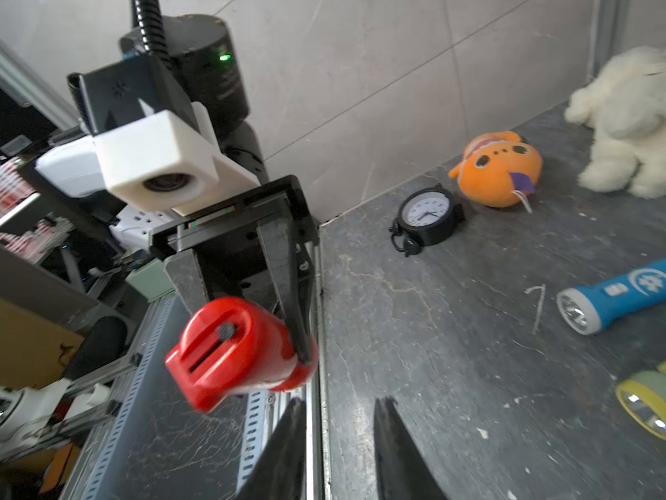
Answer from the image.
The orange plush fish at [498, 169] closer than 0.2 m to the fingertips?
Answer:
no
